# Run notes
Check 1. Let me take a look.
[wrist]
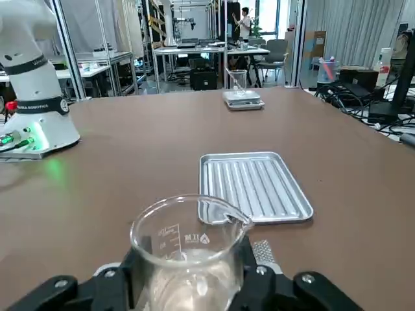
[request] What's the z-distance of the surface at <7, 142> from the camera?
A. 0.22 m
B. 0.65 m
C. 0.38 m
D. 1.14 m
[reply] B
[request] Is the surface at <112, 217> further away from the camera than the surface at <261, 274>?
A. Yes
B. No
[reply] A
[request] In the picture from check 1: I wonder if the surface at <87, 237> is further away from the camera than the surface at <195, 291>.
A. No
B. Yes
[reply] B
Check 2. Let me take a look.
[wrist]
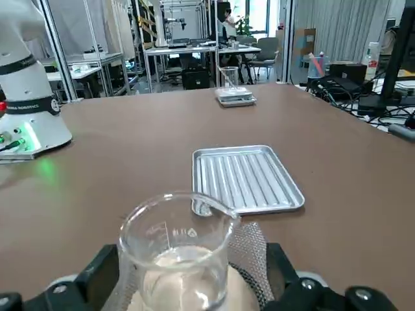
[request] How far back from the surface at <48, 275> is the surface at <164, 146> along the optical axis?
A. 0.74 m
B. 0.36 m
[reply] B
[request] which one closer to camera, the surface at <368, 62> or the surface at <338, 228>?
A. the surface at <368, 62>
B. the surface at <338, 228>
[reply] B
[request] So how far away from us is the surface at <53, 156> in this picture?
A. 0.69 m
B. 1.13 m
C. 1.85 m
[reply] A
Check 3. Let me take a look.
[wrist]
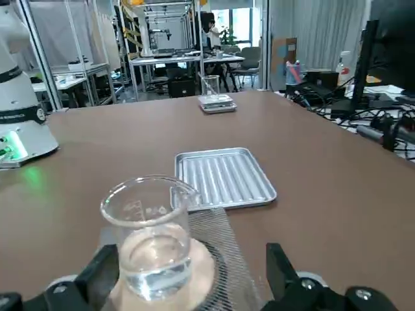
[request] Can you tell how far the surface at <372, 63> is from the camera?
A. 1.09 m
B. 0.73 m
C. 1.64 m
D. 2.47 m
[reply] A
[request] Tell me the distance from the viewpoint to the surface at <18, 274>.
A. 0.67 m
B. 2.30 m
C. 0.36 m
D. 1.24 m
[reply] C
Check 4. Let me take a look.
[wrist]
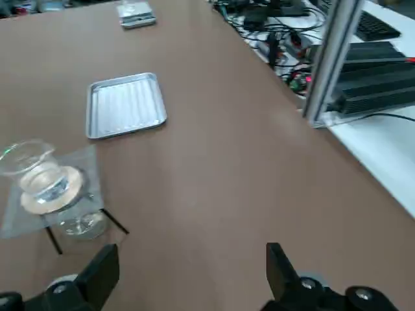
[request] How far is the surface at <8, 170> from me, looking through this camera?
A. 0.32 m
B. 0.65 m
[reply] A
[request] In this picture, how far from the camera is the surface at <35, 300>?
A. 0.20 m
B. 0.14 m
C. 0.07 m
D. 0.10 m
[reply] D
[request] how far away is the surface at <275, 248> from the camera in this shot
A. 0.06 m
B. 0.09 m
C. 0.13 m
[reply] C
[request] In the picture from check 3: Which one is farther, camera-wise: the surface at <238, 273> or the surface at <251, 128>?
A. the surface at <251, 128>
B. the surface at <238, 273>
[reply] A
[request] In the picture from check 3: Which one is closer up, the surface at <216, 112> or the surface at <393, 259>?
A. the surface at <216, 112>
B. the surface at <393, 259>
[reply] B
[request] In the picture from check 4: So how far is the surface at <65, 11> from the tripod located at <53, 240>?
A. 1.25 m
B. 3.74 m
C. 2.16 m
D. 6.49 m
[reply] A
